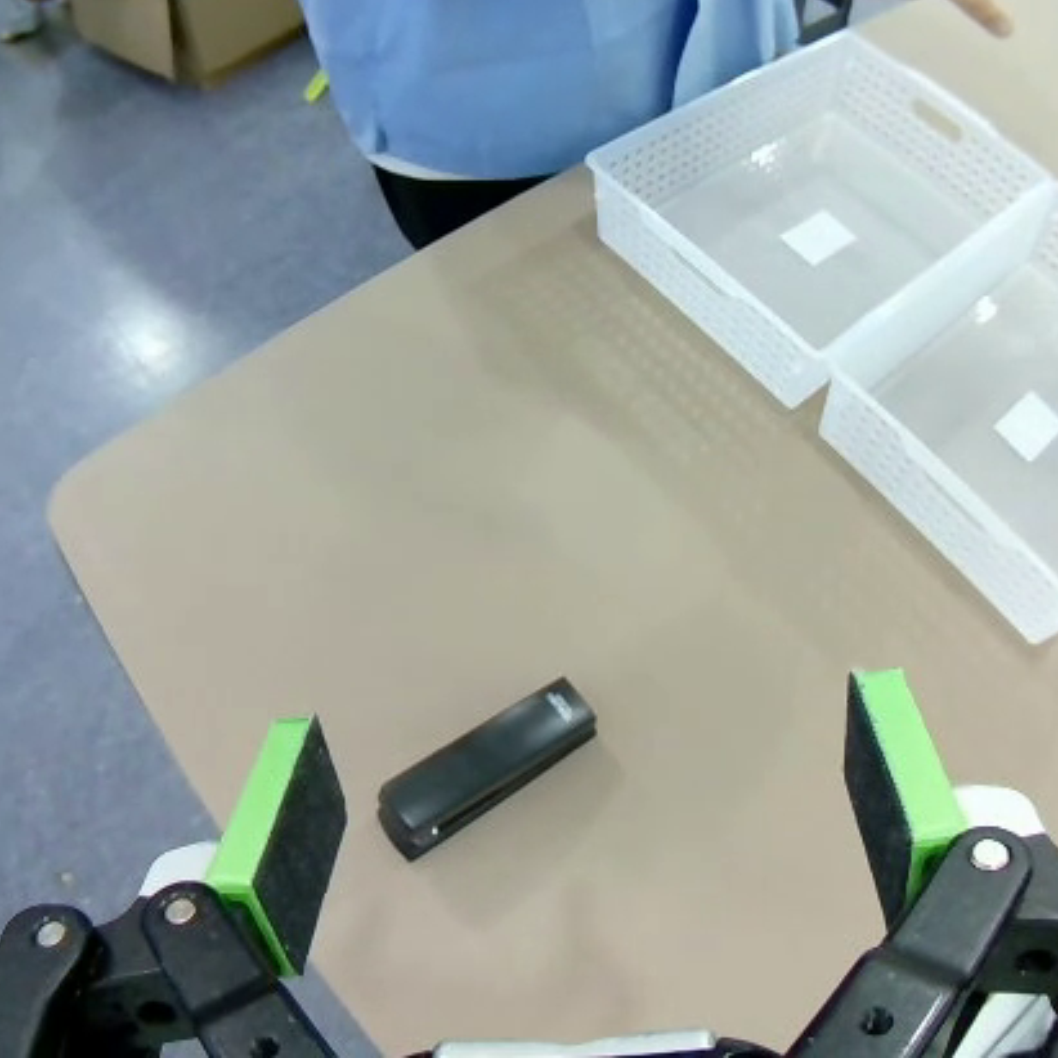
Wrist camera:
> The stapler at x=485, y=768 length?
118 millimeters
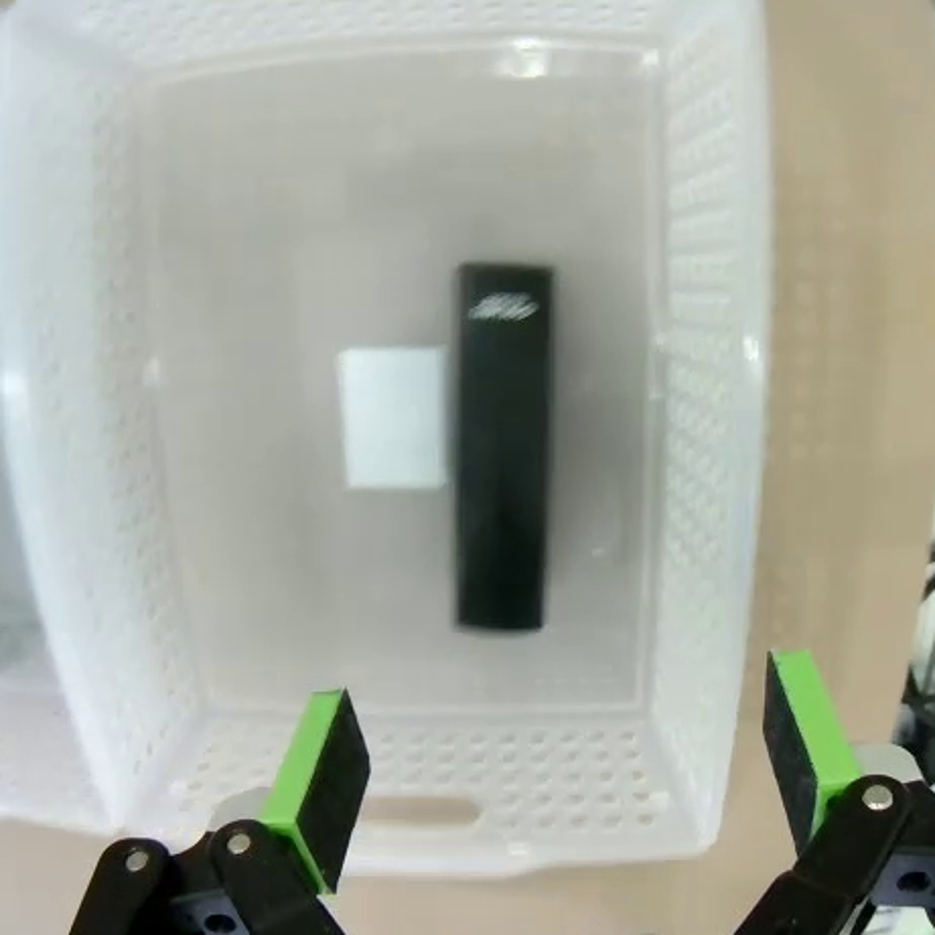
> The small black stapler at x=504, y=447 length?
109 millimeters
